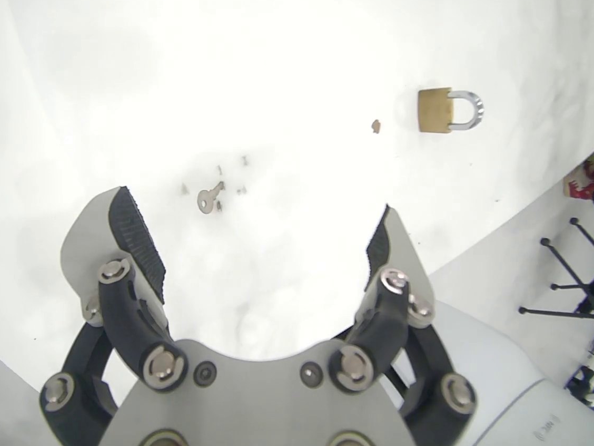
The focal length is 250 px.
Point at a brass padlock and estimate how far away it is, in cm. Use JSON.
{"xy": [436, 102], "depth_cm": 24.6}
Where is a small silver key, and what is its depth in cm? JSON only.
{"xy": [205, 199], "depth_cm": 22.0}
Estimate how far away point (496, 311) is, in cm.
182.8
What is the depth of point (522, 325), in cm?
207.9
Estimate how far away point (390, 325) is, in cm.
7.1
